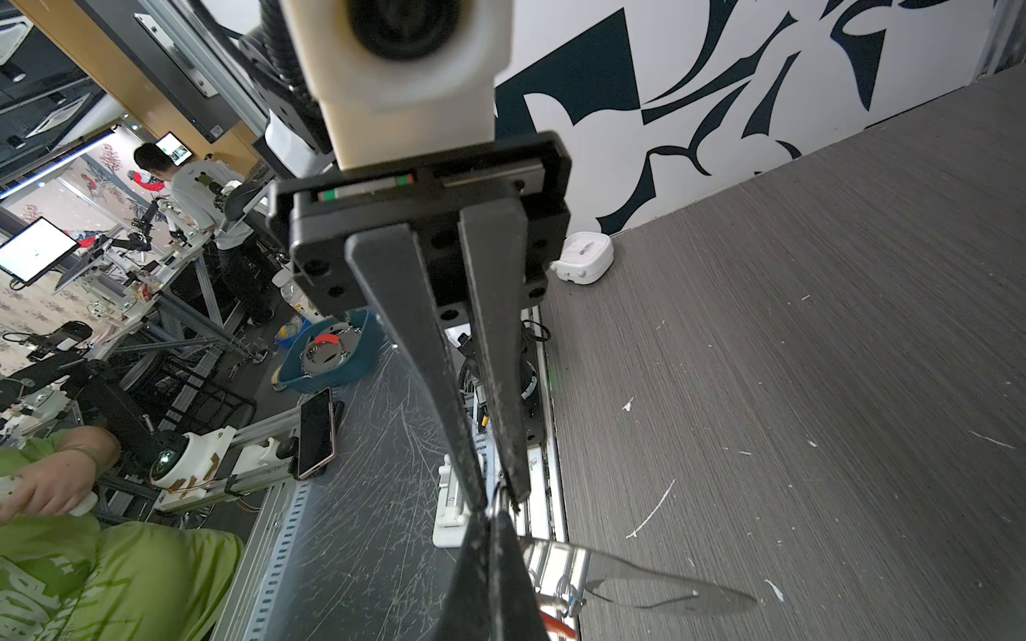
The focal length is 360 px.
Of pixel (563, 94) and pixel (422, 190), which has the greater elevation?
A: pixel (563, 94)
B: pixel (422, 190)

B

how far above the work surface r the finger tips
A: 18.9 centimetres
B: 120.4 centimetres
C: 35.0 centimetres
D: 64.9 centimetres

C

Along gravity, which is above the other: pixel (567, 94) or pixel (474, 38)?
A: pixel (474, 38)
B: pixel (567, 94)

A

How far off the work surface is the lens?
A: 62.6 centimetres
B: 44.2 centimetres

B

